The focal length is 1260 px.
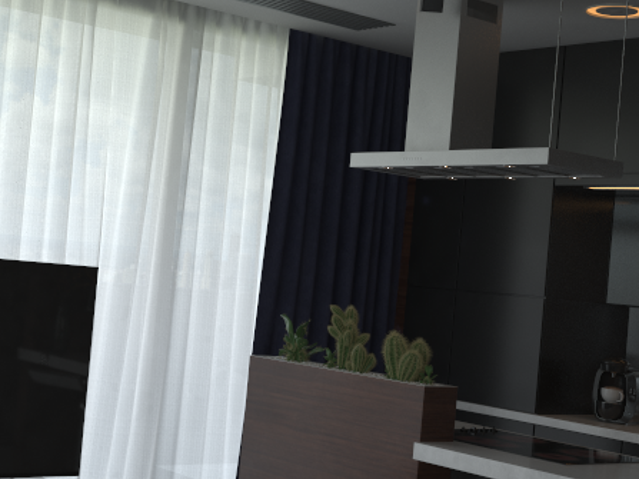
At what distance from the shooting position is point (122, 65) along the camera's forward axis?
5.79 metres

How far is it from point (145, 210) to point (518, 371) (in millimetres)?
1988

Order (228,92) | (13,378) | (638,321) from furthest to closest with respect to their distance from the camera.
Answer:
(638,321), (228,92), (13,378)

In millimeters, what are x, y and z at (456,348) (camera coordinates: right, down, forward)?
(701, 559, 6580)

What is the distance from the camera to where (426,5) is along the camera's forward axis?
5.03 metres

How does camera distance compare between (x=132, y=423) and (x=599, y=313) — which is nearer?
(x=132, y=423)

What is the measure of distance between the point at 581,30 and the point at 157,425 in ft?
8.85

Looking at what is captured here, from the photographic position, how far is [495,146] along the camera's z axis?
650 cm

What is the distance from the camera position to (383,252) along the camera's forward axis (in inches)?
270

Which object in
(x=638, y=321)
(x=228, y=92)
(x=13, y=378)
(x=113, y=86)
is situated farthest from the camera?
(x=638, y=321)

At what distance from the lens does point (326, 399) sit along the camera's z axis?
503 centimetres

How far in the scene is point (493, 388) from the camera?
6.37 metres

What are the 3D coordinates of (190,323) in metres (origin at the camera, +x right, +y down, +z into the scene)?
(-0.63, 0.41, 6.14)

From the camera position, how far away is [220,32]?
6.19m

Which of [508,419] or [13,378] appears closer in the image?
[13,378]

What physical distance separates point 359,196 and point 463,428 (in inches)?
74.0

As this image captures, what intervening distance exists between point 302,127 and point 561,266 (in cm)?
146

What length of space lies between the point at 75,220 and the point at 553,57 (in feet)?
8.09

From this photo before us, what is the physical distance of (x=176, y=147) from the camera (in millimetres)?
6007

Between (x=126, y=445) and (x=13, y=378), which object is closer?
(x=13, y=378)

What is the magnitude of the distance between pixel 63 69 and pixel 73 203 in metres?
0.61

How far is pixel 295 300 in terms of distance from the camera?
6.41 m

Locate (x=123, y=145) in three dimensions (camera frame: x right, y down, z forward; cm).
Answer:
(-91, -44, 580)
